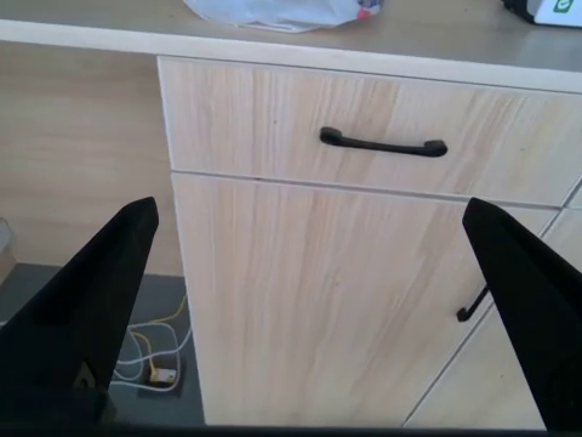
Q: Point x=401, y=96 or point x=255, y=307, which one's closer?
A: Of point x=255, y=307 and point x=401, y=96, the one in front from the camera's view is point x=401, y=96.
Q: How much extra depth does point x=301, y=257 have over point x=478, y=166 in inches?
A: Relative to the camera, point x=301, y=257 is deeper than point x=478, y=166 by 4.5 inches.
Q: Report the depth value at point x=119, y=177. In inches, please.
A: The depth of point x=119, y=177 is 39.9 inches.
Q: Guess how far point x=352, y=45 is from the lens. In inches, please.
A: The distance from the camera to point x=352, y=45 is 14.1 inches.
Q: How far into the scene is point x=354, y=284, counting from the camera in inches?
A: The z-distance from the camera to point x=354, y=284 is 22.8 inches.
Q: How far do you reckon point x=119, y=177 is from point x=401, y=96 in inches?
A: A straight line from point x=119, y=177 to point x=401, y=96 would be 33.2 inches long.
